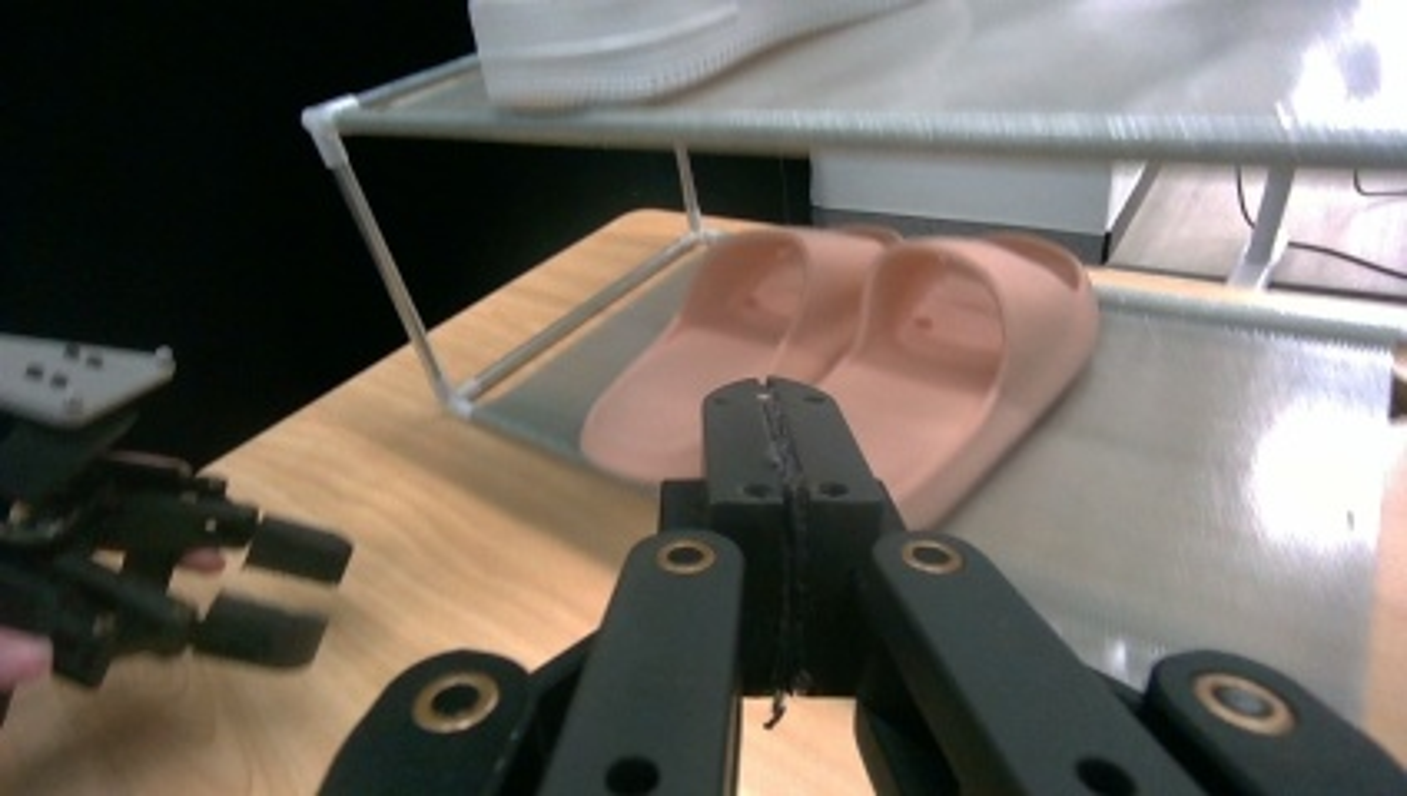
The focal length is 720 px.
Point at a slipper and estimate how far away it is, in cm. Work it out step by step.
Pixel: (970, 353)
Edge pixels: (874, 278), (1030, 427)
Size in the image = sqrt((1030 - 874)^2 + (427 - 278)^2) = 216 px
Real size: about 10.8 cm
Distance from the camera = focal length * real size / size in the image = 720 * 10.8 / 216 = 36.0 cm
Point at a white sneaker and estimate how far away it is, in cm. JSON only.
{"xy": [569, 51], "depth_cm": 23.2}
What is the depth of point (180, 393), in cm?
103.9
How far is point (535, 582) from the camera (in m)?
0.335
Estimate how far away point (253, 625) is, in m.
0.261
